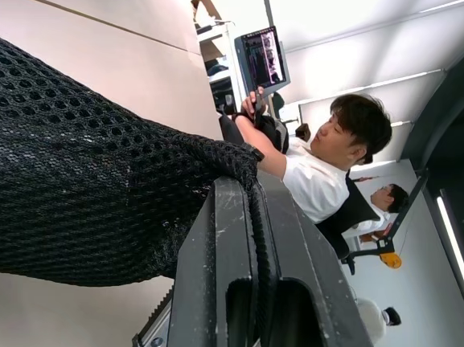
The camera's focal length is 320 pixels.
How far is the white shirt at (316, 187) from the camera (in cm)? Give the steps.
Real size ≈ 20.8 cm
Edge pixels: (286, 165), (340, 205)
Size in the image = √((340 - 286)² + (205 - 165)²) = 67 px
Depth = focal length × real size / size in the image = 320 × 20.8 / 67 = 99.3 cm
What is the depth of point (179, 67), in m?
0.45
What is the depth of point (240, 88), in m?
1.34
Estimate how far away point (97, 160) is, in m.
0.09
